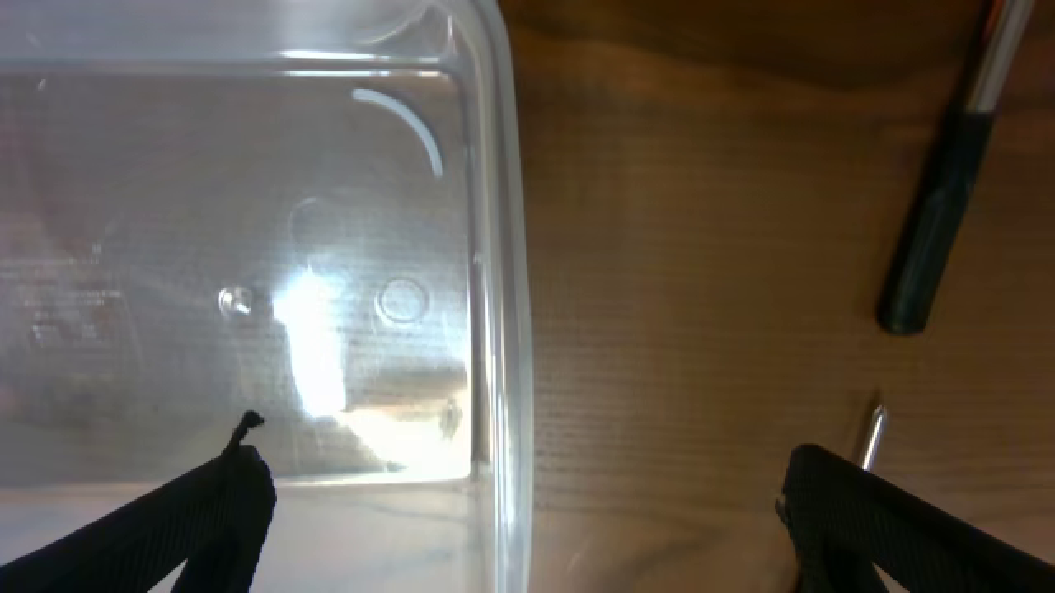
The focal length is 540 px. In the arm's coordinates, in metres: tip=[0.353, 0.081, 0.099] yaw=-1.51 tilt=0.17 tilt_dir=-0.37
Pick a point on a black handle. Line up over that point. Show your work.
Black handle: at (953, 163)
Spot straight below the gripper: (502, 306)
Error right in the picture ≈ 0.159 m
Error up in the picture ≈ 0.054 m
Picture right, in the arm's axes = (cos(yaw), sin(yaw)) = (cos(-1.51), sin(-1.51)) = (0.061, -0.998)
Picture up, in the arm's axes = (-sin(yaw), cos(yaw)) = (0.998, 0.061)
Move = error right × picture right + error up × picture up = 0.159 × (0.061, -0.998) + 0.054 × (0.998, 0.061) = (0.064, -0.155) m
New position = tip + move = (0.353, 0.081) + (0.064, -0.155) = (0.417, -0.074) m
Distance to move = √(0.064² + (-0.155)²) = 0.168 m
Lined up before the move (within 0.02 m)? 0.168 ≥ 0.02, so no
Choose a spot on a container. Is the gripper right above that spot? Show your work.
Container: at (261, 211)
Spot straight below the gripper: (502, 306)
Error right in the picture ≈ -0.085 m
Error up in the picture ≈ 0.036 m
Picture right, in the arm's axes = (cos(yaw), sin(yaw)) = (cos(-1.51), sin(-1.51)) = (0.061, -0.998)
Picture up, in the arm's axes = (-sin(yaw), cos(yaw)) = (0.998, 0.061)
Move = error right × picture right + error up × picture up = -0.085 × (0.061, -0.998) + 0.036 × (0.998, 0.061) = (0.031, 0.087) m
New position = tip + move = (0.353, 0.081) + (0.031, 0.087) = (0.384, 0.168) m
Distance to move = √(0.031² + 0.087²) = 0.092 m
Lined up (within 0.02 m)? 0.092 ≥ 0.02, so no
